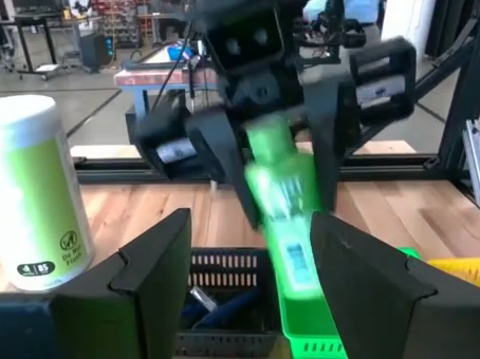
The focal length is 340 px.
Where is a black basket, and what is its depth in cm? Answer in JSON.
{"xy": [232, 270], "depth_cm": 39.2}
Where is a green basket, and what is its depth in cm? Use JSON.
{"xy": [299, 328], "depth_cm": 29.2}
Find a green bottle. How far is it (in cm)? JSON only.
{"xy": [280, 170], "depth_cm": 17.5}
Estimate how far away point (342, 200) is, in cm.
57.0
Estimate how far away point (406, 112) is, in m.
0.23
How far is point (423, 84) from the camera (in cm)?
53.8
